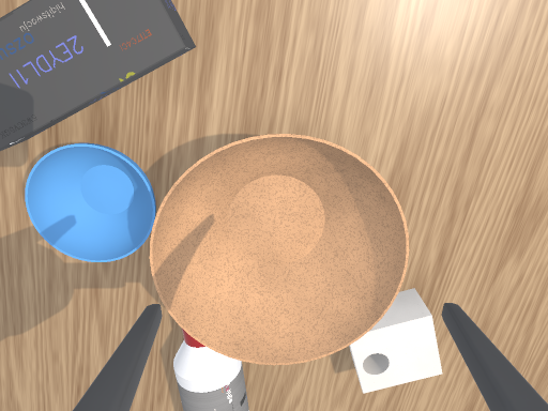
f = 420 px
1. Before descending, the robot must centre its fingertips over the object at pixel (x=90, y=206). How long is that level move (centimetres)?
13.1
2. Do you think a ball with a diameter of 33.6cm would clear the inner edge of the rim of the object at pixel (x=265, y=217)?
No
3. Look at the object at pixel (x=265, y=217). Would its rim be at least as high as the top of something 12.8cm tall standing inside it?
No
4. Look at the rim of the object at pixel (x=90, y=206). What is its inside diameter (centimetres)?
8.4
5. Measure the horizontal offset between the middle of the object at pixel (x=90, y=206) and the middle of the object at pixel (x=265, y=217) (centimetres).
13.1
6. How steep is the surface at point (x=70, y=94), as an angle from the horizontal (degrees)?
0
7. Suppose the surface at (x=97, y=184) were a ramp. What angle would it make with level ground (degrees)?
0
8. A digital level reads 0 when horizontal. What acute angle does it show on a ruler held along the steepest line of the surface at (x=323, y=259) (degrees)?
46
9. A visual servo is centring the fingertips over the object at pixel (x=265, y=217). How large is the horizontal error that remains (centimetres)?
5.4
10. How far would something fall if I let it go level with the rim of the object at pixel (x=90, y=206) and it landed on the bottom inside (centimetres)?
3.4
